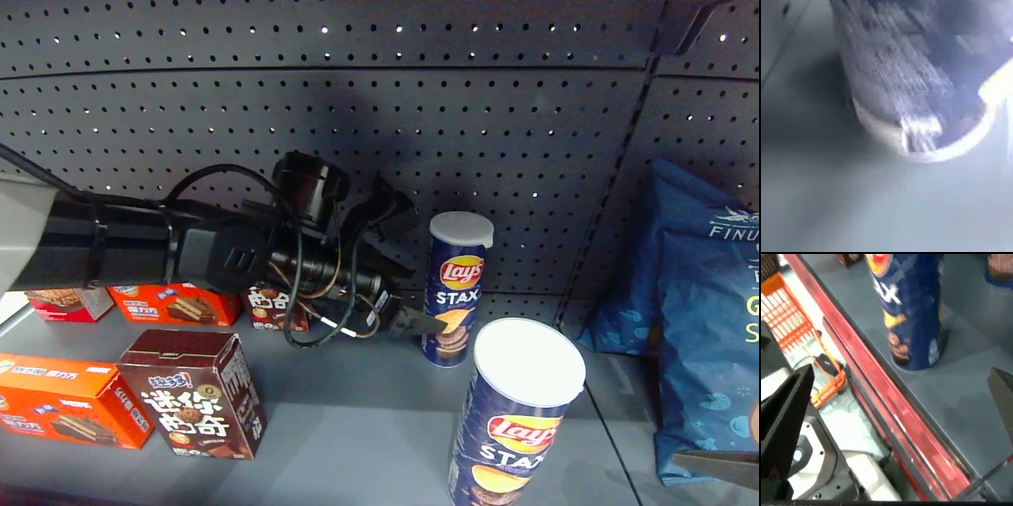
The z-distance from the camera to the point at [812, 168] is 8.6 inches.
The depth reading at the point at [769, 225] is 8.4 inches.
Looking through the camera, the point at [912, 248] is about 8.2 inches away.
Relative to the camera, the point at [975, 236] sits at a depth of 8.2 inches.
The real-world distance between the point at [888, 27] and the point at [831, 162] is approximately 4.7 inches.
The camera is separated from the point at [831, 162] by 8.6 inches.
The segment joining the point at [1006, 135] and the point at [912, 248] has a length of 2.4 inches.
